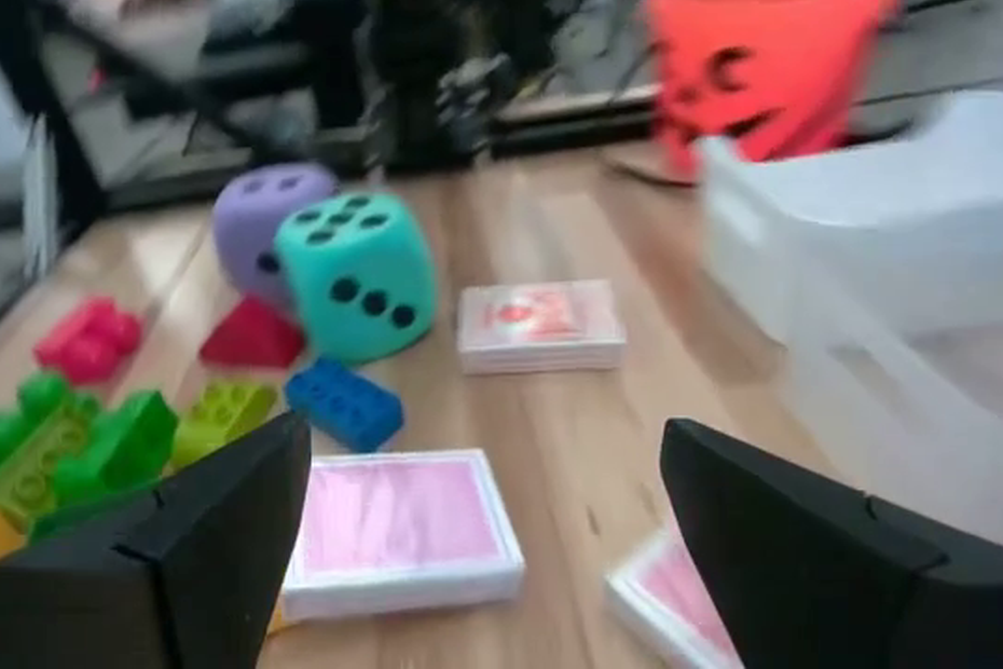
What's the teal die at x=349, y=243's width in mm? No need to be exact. about 83 millimeters
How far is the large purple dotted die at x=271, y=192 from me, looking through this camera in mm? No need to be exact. about 422 millimeters
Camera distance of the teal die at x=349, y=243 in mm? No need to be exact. about 337 millimeters
